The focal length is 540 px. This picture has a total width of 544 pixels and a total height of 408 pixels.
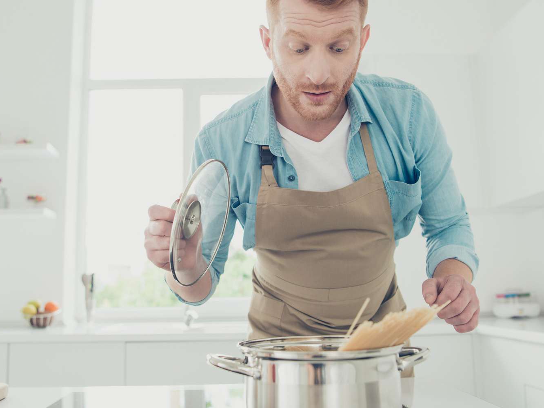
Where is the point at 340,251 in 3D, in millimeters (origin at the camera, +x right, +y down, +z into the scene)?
(154, 109, 1231)

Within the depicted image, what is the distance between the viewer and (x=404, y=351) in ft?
2.27

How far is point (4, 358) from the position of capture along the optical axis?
8.24 feet

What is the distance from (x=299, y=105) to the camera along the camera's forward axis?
1208mm

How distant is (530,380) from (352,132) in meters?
1.56

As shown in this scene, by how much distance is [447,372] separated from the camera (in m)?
2.63

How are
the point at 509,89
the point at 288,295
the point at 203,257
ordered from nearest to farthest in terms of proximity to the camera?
the point at 203,257
the point at 288,295
the point at 509,89

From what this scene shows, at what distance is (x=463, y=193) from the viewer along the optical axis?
307 cm

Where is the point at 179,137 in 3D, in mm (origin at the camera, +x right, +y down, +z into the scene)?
(-594, -427, 3450)

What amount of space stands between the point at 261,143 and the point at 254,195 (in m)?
0.12

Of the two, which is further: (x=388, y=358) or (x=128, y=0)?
(x=128, y=0)

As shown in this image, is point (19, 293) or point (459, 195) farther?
point (19, 293)

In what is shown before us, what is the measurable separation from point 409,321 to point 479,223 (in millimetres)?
2769

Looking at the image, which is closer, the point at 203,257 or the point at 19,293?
the point at 203,257

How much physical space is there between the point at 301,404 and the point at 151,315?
283 centimetres

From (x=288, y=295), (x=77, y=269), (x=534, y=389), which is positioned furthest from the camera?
(x=77, y=269)

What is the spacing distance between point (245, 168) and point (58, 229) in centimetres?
213

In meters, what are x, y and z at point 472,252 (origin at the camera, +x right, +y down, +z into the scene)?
(0.44, 0.11, 1.22)

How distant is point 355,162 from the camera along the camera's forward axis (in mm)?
1276

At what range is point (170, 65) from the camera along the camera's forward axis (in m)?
3.53

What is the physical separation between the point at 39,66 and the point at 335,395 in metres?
3.22

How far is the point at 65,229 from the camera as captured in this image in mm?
3094

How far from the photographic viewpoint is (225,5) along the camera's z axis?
3.61 meters
